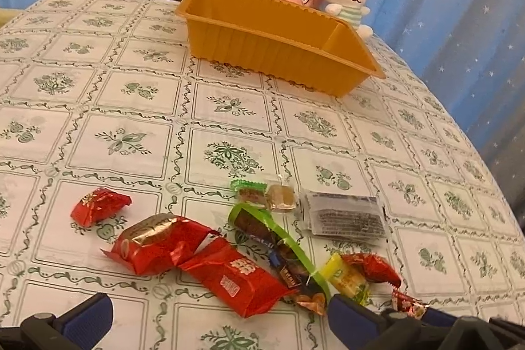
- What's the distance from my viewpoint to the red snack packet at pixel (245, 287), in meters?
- 0.19 meters
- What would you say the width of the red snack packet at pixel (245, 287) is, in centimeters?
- 3 centimeters
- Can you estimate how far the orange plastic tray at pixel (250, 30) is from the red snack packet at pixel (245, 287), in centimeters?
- 29 centimeters
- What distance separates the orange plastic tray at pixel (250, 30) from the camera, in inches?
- 13 inches
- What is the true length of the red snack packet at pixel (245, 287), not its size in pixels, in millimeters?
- 59 millimeters
